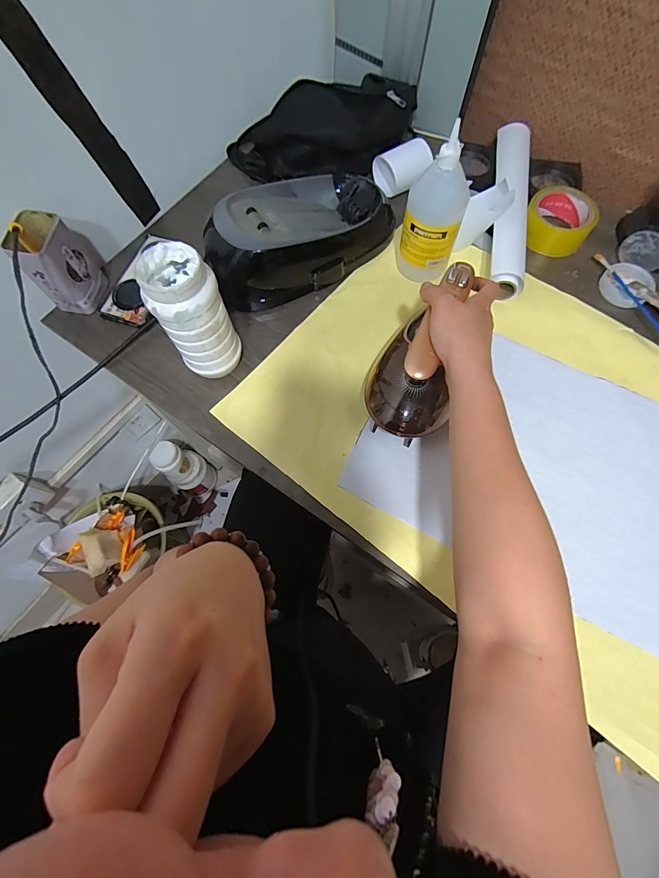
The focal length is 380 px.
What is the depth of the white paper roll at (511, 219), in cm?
60.4
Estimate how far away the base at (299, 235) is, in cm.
56.6
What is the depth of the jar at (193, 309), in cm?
46.7
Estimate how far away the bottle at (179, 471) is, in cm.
110.1
